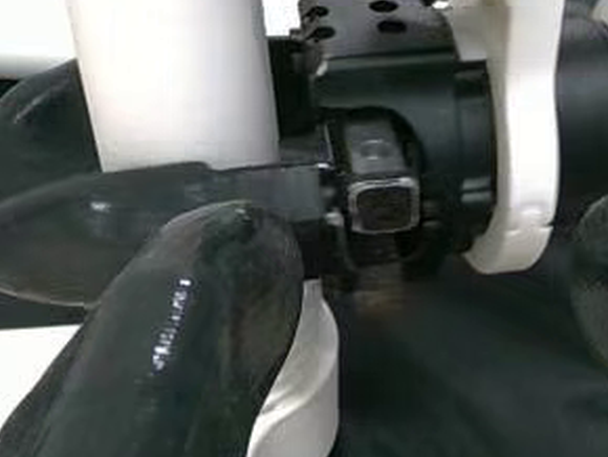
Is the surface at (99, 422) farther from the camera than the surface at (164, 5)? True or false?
False
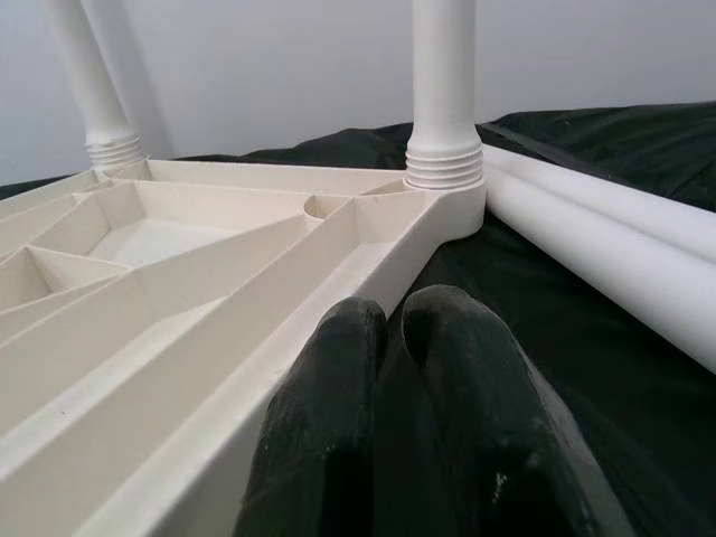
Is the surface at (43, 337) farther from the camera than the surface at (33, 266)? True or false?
False
